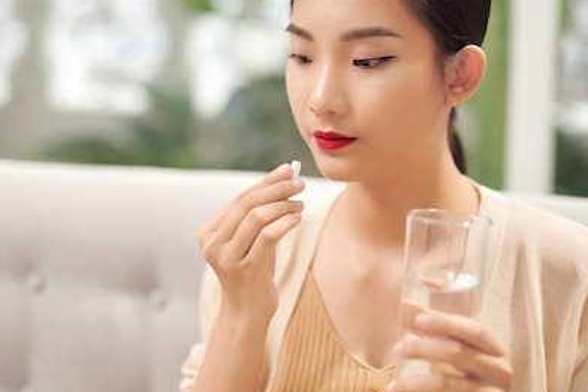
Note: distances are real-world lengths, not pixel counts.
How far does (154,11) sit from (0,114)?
807 mm

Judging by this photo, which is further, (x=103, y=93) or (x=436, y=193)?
(x=103, y=93)

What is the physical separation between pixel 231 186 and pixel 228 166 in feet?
7.00

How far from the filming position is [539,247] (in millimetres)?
1218

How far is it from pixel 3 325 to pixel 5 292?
0.20 ft

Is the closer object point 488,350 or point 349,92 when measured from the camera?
point 488,350

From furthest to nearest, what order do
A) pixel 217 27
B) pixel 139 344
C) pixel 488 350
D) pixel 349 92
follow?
pixel 217 27 > pixel 139 344 > pixel 349 92 > pixel 488 350

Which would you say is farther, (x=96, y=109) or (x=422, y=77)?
(x=96, y=109)

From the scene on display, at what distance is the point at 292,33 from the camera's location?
113 cm

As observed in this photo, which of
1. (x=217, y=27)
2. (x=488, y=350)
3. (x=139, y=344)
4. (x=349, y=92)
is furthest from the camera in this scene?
(x=217, y=27)

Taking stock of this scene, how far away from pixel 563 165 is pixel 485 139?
16.6 inches

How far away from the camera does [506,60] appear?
2.92 meters

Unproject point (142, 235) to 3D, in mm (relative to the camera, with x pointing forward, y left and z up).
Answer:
(1696, 271, -71)

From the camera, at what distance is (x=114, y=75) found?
153 inches

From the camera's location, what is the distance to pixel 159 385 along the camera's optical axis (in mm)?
1673

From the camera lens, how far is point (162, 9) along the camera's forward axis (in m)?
3.83

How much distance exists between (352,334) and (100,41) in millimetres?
2920

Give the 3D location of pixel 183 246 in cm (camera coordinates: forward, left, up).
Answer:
(167, 20, -9)

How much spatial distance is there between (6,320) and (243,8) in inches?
86.3

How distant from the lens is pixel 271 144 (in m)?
3.73

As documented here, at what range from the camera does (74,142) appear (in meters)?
3.83

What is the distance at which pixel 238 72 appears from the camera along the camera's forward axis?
12.3 feet

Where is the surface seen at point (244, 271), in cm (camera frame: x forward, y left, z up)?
(111, 6, -9)
